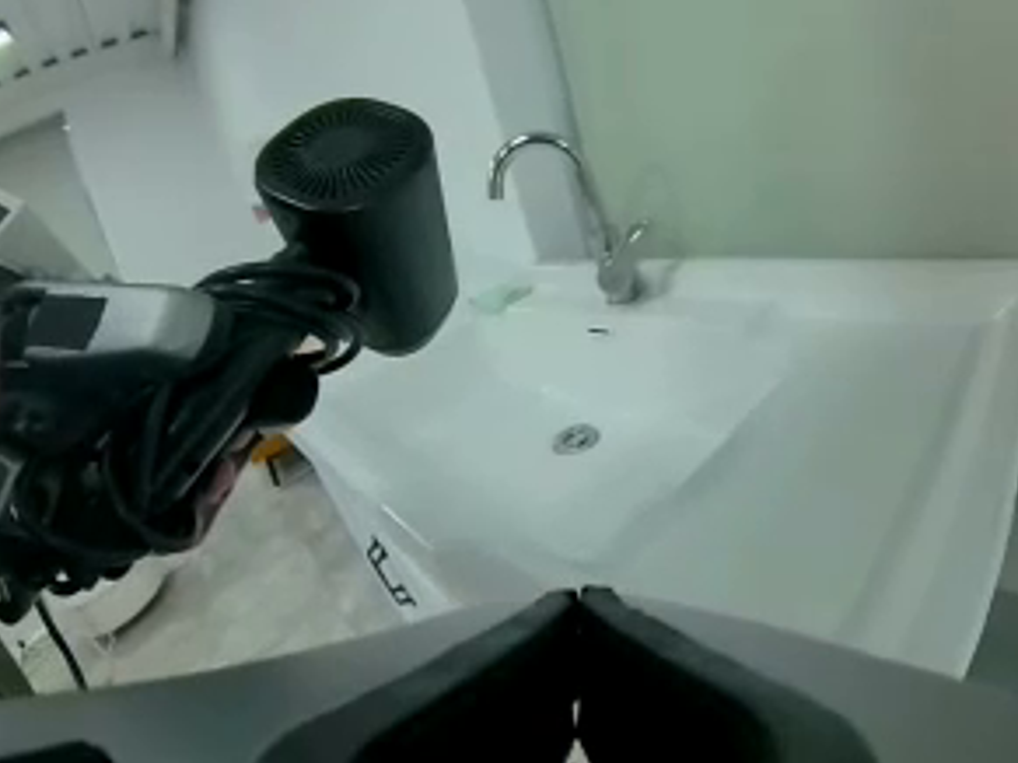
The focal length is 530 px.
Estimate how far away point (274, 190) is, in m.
0.179
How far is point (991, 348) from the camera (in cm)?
39.1
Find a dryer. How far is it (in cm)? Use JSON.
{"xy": [355, 215], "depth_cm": 18.2}
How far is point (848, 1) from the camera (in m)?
0.527
